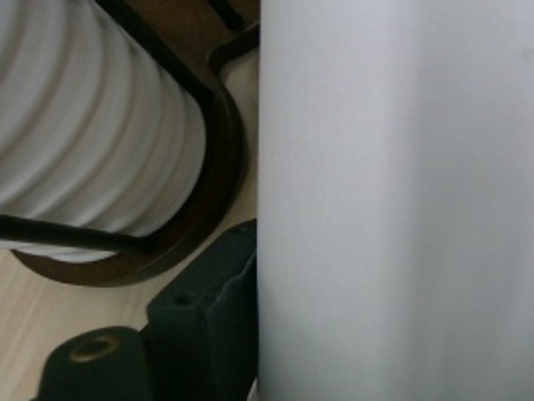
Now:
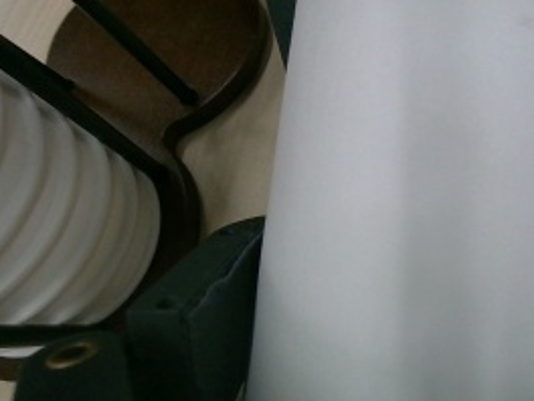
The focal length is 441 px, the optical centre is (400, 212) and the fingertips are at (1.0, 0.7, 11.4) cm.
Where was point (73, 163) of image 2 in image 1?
[128, 75]
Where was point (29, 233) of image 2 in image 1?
[89, 139]
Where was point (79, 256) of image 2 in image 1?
[134, 167]
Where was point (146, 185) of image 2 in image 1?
[193, 106]
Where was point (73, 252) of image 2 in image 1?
[129, 162]
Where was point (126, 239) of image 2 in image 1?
[174, 157]
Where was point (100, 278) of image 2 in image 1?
[149, 193]
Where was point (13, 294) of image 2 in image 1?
[76, 196]
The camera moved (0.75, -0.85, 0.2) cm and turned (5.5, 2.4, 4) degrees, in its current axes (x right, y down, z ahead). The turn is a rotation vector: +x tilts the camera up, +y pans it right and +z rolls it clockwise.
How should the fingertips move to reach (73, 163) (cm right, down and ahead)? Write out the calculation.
Same point in image 1: (128, 75)
Lens distortion: small
Corrected for the turn = (128, 75) rotated by (-5.5, -2.4, -4) degrees = (101, 137)
Disparity in x = 101 - 73 = 28 px
Pixels from centre = 101 - 400 = -299 px
Depth = (focal length × move right - pixels from centre × move ahead) / disparity = (441 × 0.75 - (-299) × 0.2) / 28 = (330.75 - (-59.8)) / 28 = 390.55 / 28 = 13.9 cm
Right of the camera = (x - centre x) × depth / focal length = (73 - 400) × 13.9 / 441 = -10.3 cm
Down from the camera = (y - centre y) × depth / focal length = (163 - 212) × 13.9 / 441 = -1.5 cm
From the fingertips = (right, down, depth) - fingertips = (-10.3, -1.5, 13.9) - (1.0, 0.7, 11.4) = (-11.3, -2.2, 2.5) cm
Is that point where the fingertips would close? no
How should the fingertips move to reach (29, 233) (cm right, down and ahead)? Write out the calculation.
Same point in image 1: (89, 139)
Lens distortion: small
Corrected for the turn = (89, 139) rotated by (-5.5, -2.4, -4) degrees = (60, 203)
Disparity in x = 60 - 29 = 31 px
Pixels from centre = 60 - 400 = -340 px
Depth = (focal length × move right - pixels from centre × move ahead) / disparity = (441 × 0.75 - (-340) × 0.2) / 31 = (330.75 - (-68)) / 31 = 398.75 / 31 = 12.9 cm
Right of the camera = (x - centre x) × depth / focal length = (29 - 400) × 12.9 / 441 = -10.9 cm
Down from the camera = (y - centre y) × depth / focal length = (233 - 212) × 12.9 / 441 = 0.6 cm
From the fingertips = (right, down, depth) - fingertips = (-10.9, 0.6, 12.9) - (1.0, 0.7, 11.4) = (-11.9, -0.1, 1.5) cm
Is that point where the fingertips would close? no
